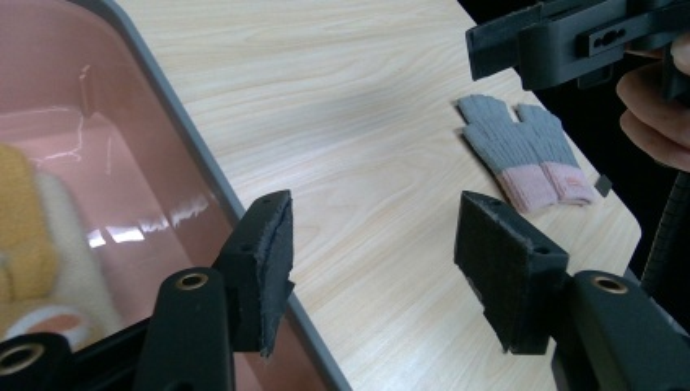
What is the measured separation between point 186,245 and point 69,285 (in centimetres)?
6.2

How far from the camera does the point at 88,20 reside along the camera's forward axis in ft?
0.574

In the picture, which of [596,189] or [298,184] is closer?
[298,184]

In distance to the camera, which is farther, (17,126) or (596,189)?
(596,189)

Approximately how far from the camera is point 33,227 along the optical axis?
0.167 meters

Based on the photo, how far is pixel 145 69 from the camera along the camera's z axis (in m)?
0.166

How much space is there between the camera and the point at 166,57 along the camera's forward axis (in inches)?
10.86

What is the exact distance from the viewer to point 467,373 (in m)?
0.268

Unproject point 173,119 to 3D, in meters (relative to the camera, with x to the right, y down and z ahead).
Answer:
(-0.080, -0.035, 0.163)

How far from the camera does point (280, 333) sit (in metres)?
0.155

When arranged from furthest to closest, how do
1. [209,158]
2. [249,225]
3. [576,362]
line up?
[209,158] > [249,225] > [576,362]

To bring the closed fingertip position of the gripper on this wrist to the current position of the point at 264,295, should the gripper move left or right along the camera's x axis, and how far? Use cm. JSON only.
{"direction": "left", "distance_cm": 2.7}

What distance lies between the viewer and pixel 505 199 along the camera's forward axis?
1.273 feet

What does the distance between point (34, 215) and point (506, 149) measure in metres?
0.418

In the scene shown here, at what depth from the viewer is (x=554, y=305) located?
0.072 m

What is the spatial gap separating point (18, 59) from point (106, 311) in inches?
5.49

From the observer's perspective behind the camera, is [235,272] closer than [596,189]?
Yes

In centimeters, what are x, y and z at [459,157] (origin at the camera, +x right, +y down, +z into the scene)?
(12.5, -4.2, 38.5)

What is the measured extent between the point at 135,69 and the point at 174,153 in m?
0.046

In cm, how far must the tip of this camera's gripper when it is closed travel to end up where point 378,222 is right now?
18.4

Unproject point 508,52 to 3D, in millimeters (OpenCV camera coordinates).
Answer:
(79, -69, 169)

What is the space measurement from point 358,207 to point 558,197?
0.267 metres

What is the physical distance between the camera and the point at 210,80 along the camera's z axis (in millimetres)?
285

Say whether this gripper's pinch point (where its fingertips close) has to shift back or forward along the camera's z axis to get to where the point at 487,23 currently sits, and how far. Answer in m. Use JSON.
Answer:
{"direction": "forward", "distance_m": 0.049}

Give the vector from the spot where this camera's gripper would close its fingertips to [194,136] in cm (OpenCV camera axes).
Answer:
(-7.7, -3.4, 4.3)

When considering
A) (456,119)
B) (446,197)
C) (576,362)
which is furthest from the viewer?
(456,119)
